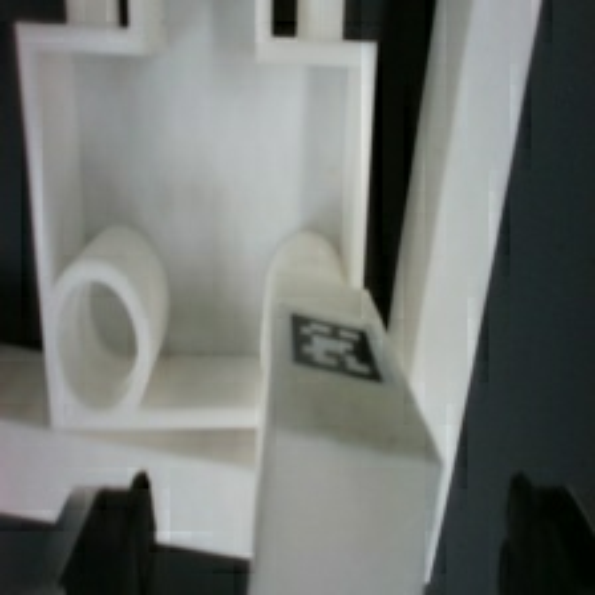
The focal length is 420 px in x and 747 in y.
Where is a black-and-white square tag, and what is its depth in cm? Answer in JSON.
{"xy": [317, 343], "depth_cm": 9.8}
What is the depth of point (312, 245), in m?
0.153
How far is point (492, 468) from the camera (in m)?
0.185
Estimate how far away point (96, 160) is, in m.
0.149
